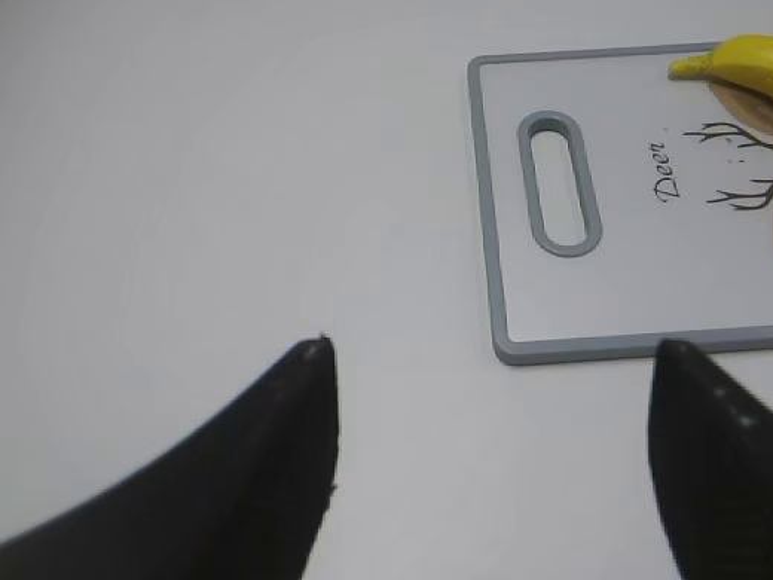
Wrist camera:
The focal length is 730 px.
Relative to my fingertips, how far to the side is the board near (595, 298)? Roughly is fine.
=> 6 cm right
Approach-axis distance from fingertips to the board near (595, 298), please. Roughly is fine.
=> 25 cm
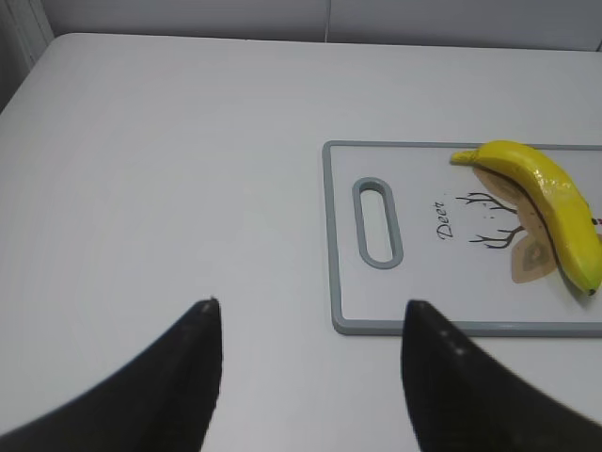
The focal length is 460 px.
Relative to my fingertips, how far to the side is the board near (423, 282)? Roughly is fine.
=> 10 cm right
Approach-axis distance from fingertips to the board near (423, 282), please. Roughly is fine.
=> 25 cm
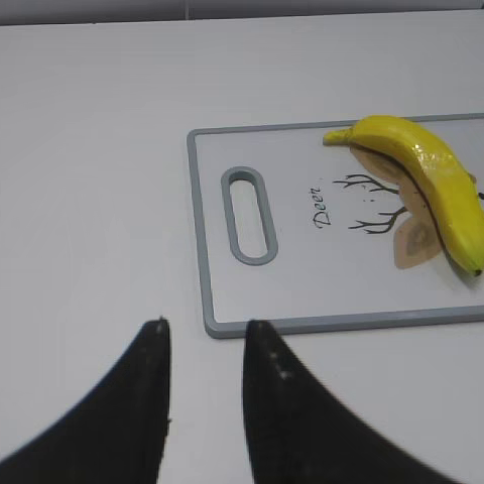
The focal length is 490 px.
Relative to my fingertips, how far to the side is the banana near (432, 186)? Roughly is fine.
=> 20 cm right
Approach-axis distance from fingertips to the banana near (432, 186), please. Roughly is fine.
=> 31 cm
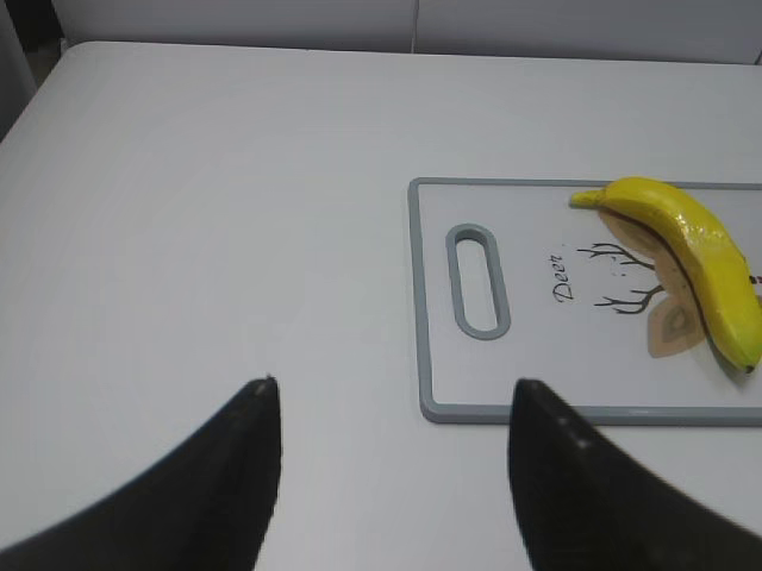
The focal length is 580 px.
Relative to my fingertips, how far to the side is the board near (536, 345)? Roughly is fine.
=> 10 cm right
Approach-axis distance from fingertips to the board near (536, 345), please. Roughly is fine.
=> 26 cm
